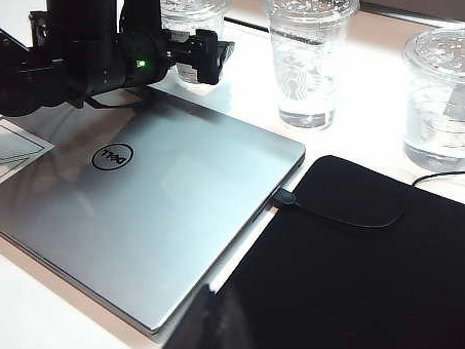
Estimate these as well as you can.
Question: Give the along-axis distance from the fingertip plane to the closed laptop seen at (125, 207).
(A) 14 cm
(B) 45 cm
(C) 25 cm
(D) 82 cm
Answer: (C) 25 cm

Question: distance left right from fingers to the closed laptop seen at (125, 207)?
(A) right 12 cm
(B) left 12 cm
Answer: (B) left 12 cm

